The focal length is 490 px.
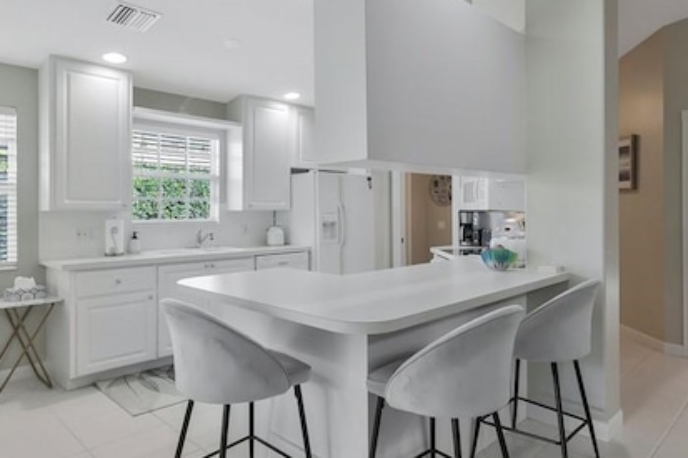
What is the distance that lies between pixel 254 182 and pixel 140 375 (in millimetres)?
2091

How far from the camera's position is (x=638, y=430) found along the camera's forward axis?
273cm

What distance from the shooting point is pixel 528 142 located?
2.81m

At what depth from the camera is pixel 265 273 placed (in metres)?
2.81

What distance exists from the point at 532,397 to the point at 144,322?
2850 millimetres

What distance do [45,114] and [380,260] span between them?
13.2ft

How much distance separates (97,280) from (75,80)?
154cm

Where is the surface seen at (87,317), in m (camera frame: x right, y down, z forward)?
(-1.86, 0.64, 3.59)

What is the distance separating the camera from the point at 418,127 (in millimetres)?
2146

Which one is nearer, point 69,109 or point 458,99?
point 458,99

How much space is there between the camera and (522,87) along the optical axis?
2.79m

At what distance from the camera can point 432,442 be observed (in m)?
2.16

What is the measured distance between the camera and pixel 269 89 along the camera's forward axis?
15.6 ft

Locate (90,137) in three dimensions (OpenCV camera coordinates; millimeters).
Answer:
(-1981, -721, 3824)

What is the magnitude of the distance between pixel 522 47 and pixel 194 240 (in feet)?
11.4

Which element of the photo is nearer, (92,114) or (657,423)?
(657,423)

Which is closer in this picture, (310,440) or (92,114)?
(310,440)

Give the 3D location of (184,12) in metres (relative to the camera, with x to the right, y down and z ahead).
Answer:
(-1.00, -1.36, 3.05)

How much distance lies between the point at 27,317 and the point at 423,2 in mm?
3706

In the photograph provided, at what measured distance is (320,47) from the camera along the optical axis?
208 centimetres

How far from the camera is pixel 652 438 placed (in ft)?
8.64

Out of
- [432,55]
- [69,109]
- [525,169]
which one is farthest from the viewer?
[69,109]

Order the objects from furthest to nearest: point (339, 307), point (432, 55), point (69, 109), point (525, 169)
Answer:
point (69, 109), point (525, 169), point (432, 55), point (339, 307)
